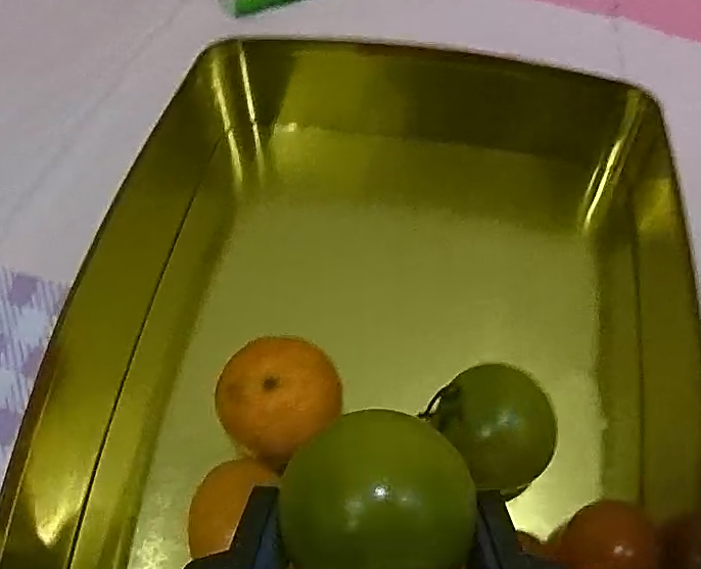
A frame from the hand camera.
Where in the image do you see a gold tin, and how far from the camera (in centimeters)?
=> (x=637, y=223), 21.6 cm
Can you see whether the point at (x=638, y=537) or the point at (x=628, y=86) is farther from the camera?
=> point at (x=628, y=86)
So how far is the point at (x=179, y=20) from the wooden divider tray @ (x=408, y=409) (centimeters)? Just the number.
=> not in this picture
